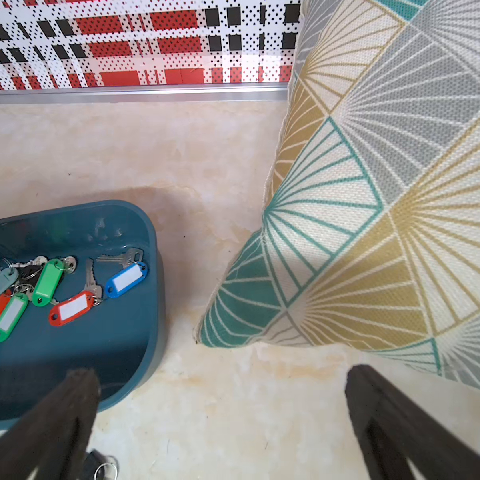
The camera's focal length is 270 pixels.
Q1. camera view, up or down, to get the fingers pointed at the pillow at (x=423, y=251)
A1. Up

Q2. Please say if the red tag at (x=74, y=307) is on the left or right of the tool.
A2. Left

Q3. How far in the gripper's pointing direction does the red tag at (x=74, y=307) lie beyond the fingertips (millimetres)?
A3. 156mm

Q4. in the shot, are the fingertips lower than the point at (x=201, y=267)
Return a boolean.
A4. True

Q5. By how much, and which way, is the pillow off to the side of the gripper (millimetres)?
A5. 105mm to the right

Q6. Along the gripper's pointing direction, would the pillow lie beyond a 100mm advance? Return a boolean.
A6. False

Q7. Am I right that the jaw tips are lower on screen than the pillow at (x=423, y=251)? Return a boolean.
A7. True

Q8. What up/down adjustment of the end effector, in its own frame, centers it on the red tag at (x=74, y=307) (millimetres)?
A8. 99mm down

